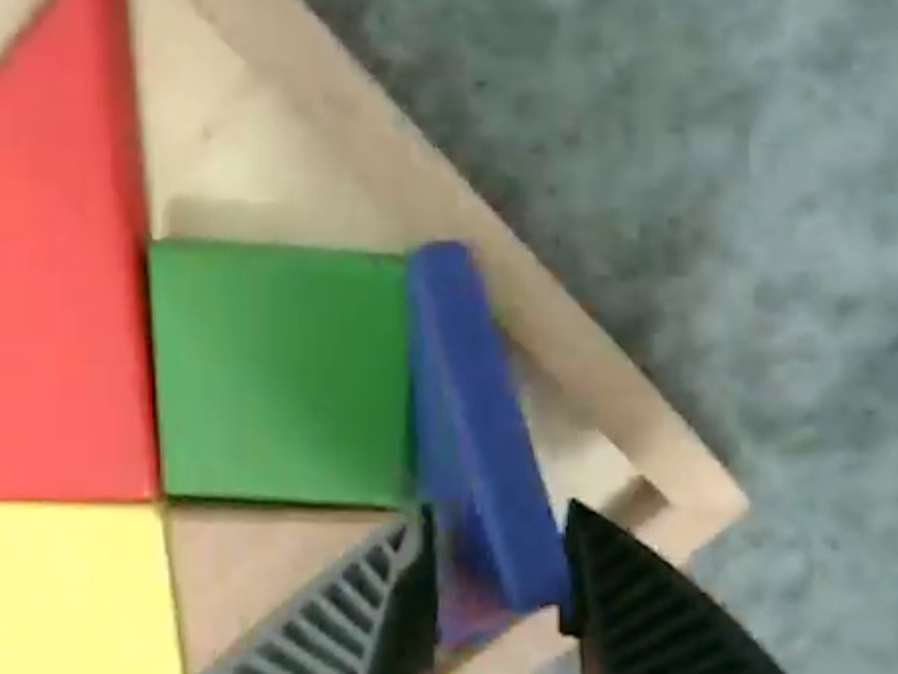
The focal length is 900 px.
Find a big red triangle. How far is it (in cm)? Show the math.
Location: (18, 257)
Edges: (28, 28), (28, 499)
Size in the image = 499 - 28 = 471 px
Actual size ≈ 6.4 cm
Depth = focal length * actual size / size in the image = 900 * 6.4 / 471 = 12.2 cm
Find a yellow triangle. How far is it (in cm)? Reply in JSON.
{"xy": [18, 615], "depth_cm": 14.1}
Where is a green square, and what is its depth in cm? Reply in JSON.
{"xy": [277, 374], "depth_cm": 12.4}
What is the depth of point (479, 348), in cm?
11.4
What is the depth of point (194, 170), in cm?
11.9
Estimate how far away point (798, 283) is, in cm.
12.6
